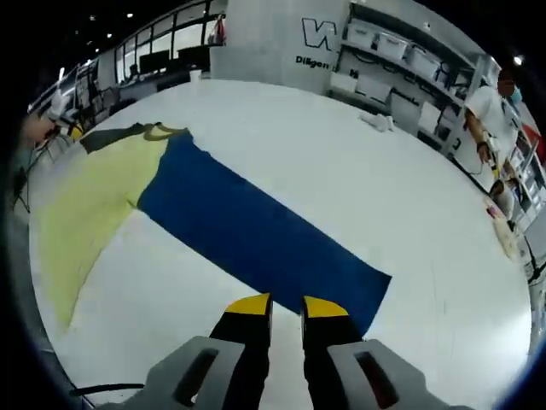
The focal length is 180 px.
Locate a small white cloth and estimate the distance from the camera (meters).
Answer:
[375,121], 0.534 meters

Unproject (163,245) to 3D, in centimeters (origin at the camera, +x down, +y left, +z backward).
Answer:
(3.5, 13.2, -16.5)

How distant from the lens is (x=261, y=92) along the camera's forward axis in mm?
607

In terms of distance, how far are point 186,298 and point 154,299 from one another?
0.035 meters

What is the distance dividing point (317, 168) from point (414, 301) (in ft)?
0.818

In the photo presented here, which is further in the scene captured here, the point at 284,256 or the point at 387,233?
the point at 387,233

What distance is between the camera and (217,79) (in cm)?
80.5

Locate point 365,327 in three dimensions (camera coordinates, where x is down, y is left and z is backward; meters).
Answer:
(0.111, -0.080, -0.138)

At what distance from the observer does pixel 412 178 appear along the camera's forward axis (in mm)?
352

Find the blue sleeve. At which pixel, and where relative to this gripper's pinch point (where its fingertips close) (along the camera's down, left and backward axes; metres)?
(256,231), offset (-0.037, 0.041, -0.067)

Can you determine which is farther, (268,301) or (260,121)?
(260,121)

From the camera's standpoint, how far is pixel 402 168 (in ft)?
1.224

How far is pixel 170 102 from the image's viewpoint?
18.79 inches

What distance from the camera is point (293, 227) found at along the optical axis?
0.676ft

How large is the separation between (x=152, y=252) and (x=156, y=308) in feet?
0.208

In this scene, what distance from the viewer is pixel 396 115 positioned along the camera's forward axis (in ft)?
4.024

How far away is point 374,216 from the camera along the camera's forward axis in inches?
9.54

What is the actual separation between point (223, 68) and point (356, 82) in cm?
129.3

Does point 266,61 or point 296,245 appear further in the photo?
point 266,61
